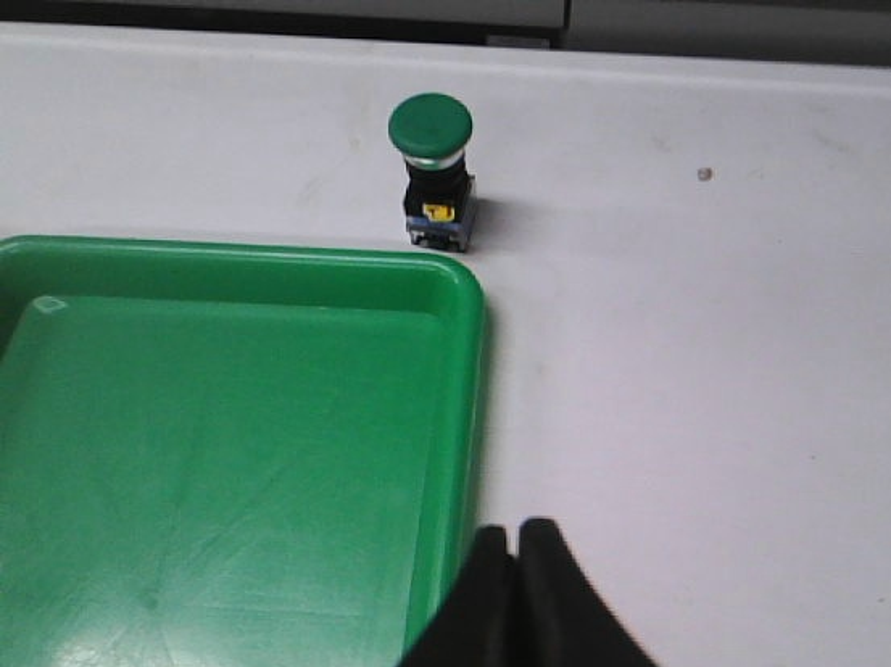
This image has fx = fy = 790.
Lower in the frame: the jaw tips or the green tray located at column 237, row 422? the jaw tips
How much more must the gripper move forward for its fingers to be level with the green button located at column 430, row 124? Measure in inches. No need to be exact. approx. 11 in
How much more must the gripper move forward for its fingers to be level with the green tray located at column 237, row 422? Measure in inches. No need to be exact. approx. 9 in
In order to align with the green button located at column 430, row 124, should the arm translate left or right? left
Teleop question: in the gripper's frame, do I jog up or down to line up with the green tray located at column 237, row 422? down
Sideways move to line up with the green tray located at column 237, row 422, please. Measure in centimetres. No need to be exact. left 13 cm
